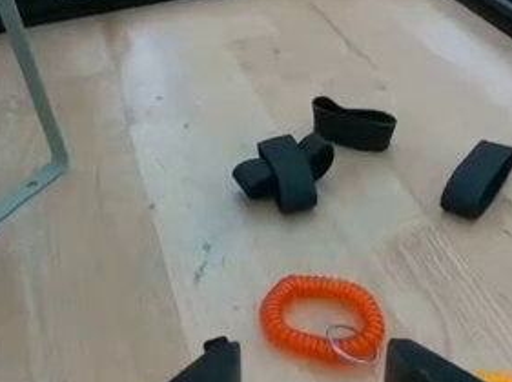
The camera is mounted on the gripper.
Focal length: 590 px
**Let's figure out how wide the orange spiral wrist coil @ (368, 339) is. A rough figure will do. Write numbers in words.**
Six centimetres

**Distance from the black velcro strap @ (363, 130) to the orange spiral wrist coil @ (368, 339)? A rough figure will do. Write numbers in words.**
Fifteen centimetres

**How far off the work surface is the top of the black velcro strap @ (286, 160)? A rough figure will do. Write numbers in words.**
Two centimetres

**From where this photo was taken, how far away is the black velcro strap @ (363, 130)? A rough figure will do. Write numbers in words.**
Thirty-five centimetres

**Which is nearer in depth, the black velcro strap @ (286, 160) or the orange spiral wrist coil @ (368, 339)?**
The orange spiral wrist coil

